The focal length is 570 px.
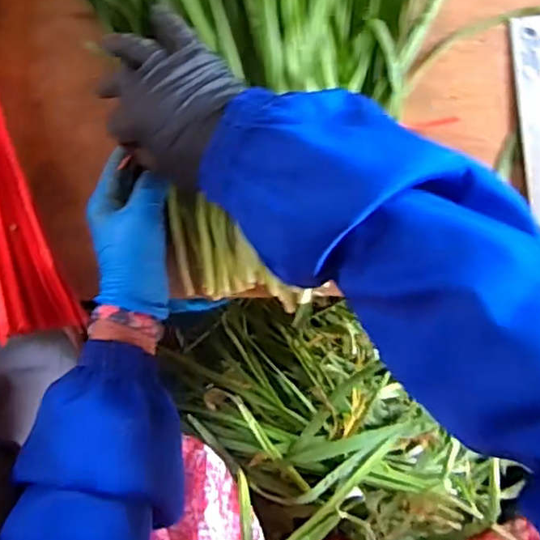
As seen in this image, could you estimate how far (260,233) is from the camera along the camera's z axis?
1.076ft

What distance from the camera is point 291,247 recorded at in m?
0.323

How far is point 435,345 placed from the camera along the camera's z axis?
30.5 centimetres

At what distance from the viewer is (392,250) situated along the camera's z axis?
303 millimetres

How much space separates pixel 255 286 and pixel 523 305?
0.694ft

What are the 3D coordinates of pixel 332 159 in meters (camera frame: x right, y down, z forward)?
(0.027, -0.060, 0.305)

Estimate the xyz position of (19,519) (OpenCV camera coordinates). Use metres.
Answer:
(-0.154, 0.149, 0.342)

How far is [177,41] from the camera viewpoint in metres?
0.361

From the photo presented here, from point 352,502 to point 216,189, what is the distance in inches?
14.33

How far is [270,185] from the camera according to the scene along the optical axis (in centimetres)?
31.4

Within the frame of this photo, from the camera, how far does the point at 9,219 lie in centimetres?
42.4

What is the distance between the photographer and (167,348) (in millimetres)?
657

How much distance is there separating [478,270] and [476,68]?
29.7cm

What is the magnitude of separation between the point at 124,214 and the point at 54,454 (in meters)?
0.162

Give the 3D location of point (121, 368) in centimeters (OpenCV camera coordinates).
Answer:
(-10.2, 6.3, 37.7)

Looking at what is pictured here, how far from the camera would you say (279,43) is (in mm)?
389
